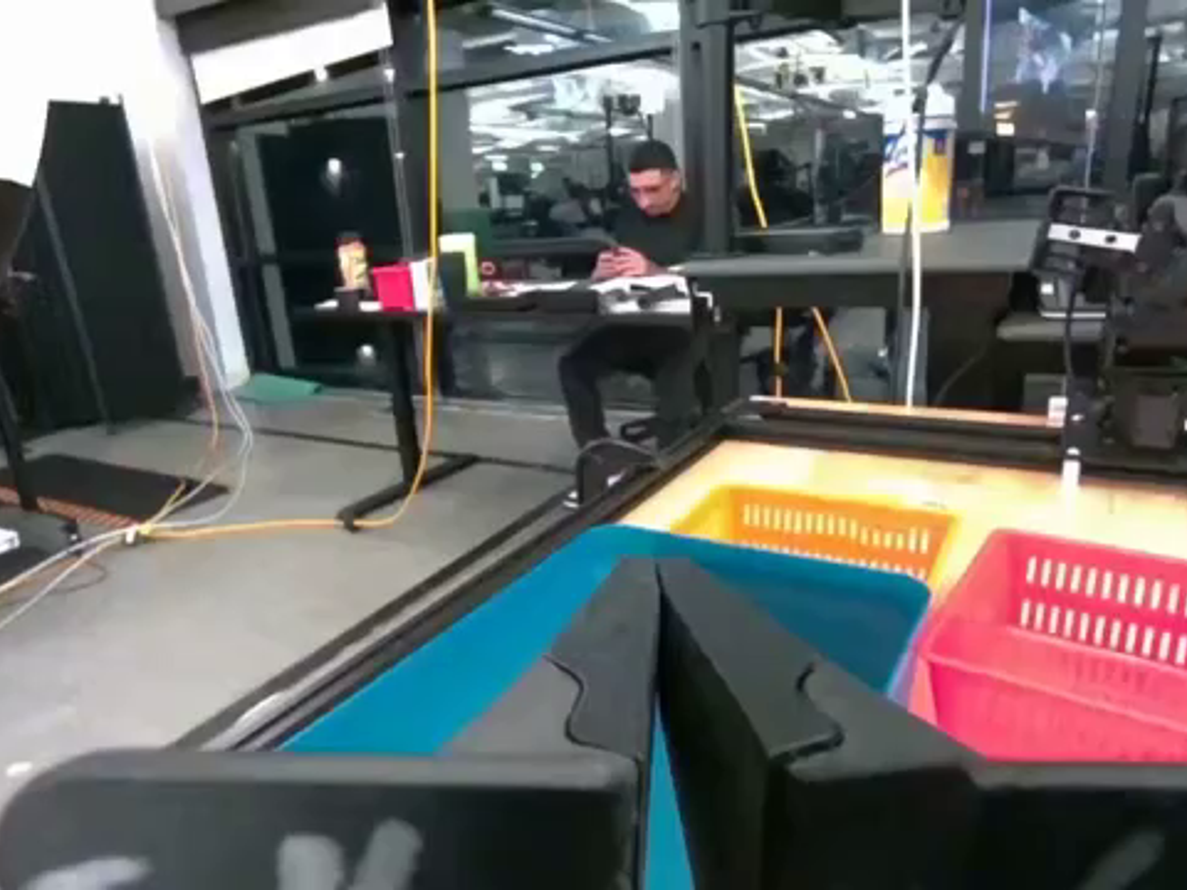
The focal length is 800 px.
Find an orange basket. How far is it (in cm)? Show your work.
Position in the image: (881, 535)
Opposite edges: (705, 499), (947, 551)
Apparent size = √((947 - 705)² + (551 - 499)²) = 248 px
True size ≈ 15.2 cm
Depth = focal length · true size / apparent size = 800 · 15.2 / 248 = 49.0 cm
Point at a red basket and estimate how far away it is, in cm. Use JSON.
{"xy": [1084, 651], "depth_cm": 42.1}
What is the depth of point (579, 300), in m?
2.323
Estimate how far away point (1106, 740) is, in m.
0.300
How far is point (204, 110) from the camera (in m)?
4.444
